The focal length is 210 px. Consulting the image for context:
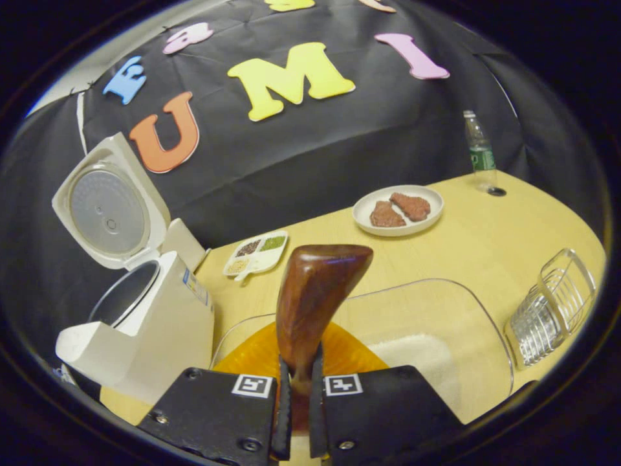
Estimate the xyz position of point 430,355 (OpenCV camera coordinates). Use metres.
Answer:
(0.137, 0.153, 0.165)

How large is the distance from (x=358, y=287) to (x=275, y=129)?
0.562 m

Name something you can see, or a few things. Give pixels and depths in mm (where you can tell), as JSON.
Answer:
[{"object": "rice cooker", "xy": [141, 323], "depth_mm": 136}, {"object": "brown wooden spoon", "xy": [314, 298], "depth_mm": 74}, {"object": "clear container", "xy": [464, 304]}, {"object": "clear chopstick holder", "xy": [555, 304]}, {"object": "plastic bottle", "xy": [480, 152]}]

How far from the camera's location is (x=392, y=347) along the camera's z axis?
19.7cm

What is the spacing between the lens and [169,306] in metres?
0.194

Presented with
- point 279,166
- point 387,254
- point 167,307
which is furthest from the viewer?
point 279,166

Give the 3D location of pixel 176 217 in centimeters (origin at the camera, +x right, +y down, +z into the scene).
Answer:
(-48.8, -6.5, 64.8)

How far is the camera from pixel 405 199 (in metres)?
0.474

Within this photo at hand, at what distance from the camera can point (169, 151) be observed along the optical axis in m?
0.552

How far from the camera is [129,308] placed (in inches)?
6.19

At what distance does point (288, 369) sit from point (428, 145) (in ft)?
2.496

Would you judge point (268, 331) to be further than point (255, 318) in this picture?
No

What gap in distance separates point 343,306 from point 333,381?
0.233m

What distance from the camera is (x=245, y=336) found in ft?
0.928

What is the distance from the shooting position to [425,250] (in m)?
0.324

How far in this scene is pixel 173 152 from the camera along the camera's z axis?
556 millimetres

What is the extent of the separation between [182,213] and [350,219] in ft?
1.881

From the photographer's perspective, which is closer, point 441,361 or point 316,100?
point 441,361
